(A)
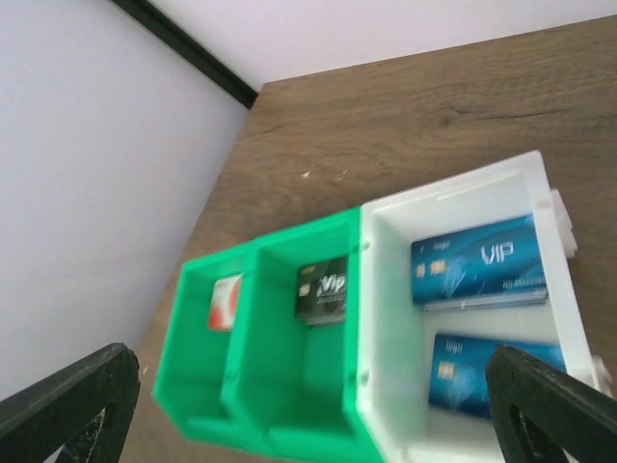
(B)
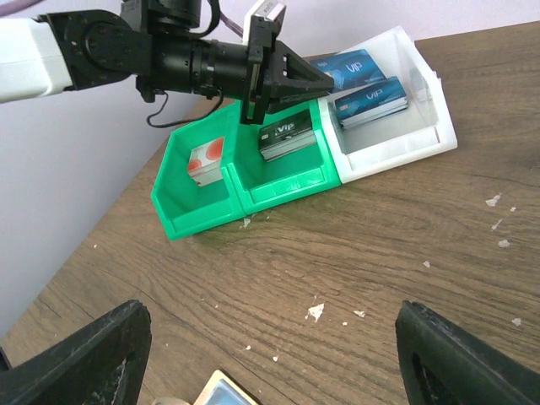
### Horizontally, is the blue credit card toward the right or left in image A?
right

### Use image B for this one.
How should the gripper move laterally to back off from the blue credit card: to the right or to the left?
left

